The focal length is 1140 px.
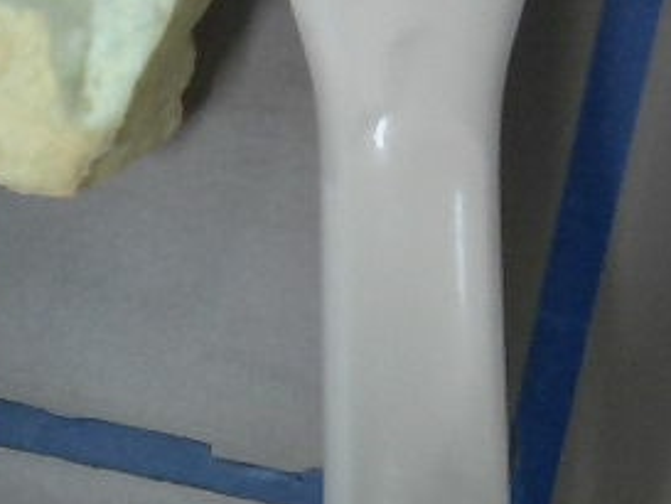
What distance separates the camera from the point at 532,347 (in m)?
0.208

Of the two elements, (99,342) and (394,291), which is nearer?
(394,291)

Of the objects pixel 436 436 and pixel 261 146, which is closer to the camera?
pixel 436 436

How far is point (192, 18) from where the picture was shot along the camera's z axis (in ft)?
0.632

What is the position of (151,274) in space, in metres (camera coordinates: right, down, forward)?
(-0.035, 0.004, 0.216)

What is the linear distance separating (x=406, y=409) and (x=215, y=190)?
8.3 centimetres

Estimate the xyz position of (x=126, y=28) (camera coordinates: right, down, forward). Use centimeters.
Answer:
(-3.4, -3.6, 18.5)

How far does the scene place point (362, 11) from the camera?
0.145 meters

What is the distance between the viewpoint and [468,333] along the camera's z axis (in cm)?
14.2

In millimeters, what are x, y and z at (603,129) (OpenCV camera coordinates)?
(46, -21, 200)

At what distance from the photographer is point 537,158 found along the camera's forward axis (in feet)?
0.664

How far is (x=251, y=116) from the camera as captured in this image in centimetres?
20.8

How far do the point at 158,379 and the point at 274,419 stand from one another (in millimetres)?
24

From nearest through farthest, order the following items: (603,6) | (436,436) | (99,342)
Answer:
(436,436)
(603,6)
(99,342)

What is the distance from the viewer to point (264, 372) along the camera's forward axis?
0.709 ft

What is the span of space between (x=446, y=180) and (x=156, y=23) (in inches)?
2.57

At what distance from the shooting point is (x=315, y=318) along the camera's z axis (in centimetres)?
21.3

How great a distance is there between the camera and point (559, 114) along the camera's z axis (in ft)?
0.658

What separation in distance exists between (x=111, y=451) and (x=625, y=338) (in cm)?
10.1

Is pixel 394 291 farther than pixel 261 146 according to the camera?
No

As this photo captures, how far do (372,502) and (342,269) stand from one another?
0.030 m

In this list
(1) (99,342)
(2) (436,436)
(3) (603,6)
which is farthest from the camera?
(1) (99,342)
